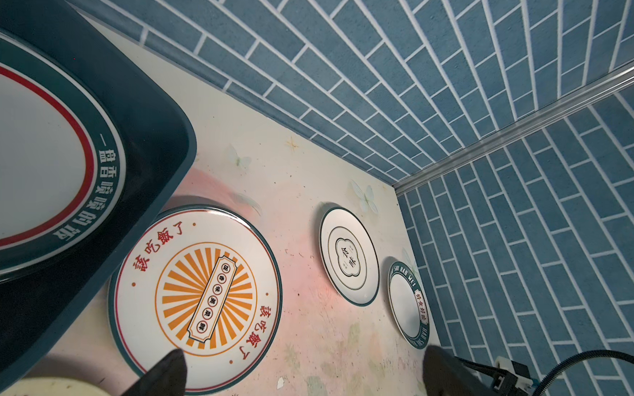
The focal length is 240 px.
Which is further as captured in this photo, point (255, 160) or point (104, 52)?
point (255, 160)

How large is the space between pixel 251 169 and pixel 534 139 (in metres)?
0.73

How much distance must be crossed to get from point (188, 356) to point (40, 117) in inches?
9.15

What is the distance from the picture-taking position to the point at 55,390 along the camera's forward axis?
143mm

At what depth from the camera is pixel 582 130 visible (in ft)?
2.03

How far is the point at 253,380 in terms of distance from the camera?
0.25m

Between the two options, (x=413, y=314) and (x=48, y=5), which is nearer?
(x=48, y=5)

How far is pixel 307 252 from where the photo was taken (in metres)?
0.40

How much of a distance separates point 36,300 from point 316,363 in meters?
0.30

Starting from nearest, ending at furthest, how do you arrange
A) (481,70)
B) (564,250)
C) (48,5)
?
(48,5) < (481,70) < (564,250)

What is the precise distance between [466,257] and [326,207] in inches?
19.31

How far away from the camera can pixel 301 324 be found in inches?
13.11

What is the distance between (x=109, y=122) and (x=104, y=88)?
0.109ft

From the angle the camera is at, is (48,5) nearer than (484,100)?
Yes

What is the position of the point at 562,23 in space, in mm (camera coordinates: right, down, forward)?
(410, -272, 460)

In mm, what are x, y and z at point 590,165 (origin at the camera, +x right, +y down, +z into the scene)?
(617, -67, 595)

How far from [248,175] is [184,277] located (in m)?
0.17

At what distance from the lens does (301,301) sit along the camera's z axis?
0.35 metres

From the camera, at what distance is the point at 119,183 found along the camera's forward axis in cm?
20.7

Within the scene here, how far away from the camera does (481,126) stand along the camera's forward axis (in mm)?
675

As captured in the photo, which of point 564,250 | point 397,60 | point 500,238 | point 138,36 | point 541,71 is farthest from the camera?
point 500,238

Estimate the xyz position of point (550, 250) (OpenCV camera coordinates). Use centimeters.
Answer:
(55.3, 12.0, 60.2)

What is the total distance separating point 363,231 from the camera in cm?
53.2
